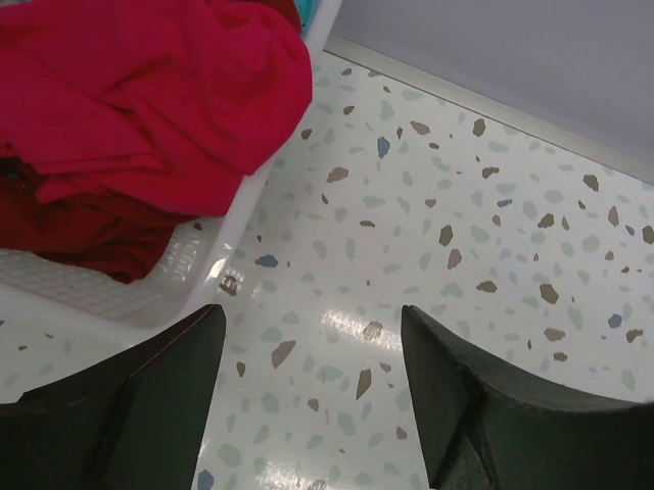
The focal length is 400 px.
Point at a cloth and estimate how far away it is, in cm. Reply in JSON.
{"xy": [114, 235], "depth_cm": 29.0}
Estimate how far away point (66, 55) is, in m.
0.254
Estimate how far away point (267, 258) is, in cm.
35.0
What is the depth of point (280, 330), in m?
0.340
